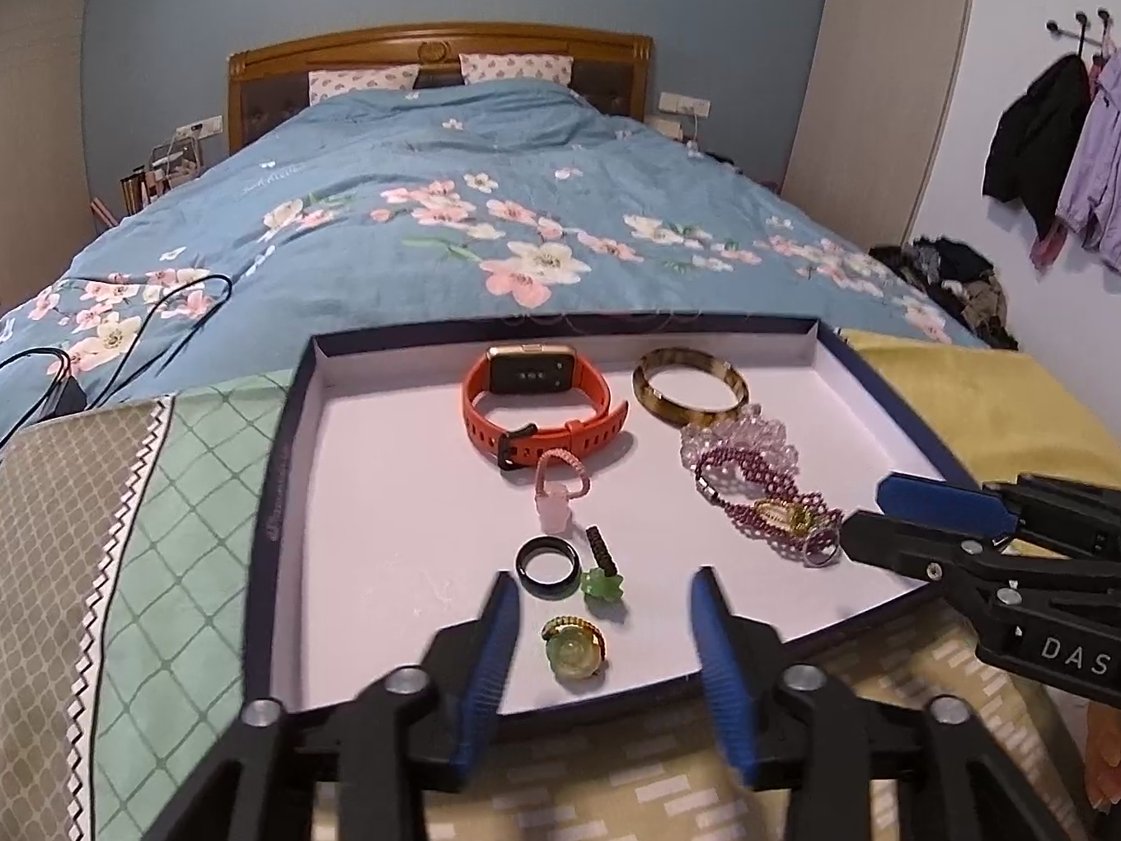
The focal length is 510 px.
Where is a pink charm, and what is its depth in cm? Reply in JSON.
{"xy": [550, 497], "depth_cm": 18.9}
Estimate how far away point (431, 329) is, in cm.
23.3
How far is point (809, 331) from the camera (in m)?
0.30
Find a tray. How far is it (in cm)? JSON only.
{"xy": [385, 531], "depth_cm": 17.6}
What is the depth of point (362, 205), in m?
0.55
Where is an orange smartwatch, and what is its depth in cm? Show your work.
Position in the image: (527, 367)
Opposite edges: (462, 414), (609, 391)
Span in the image = √((609 - 462)² + (414 - 391)²) = 149 px
True span ≈ 6.8 cm
Distance = focal length · true span / span in the image = 510 · 6.8 / 149 = 23.3 cm
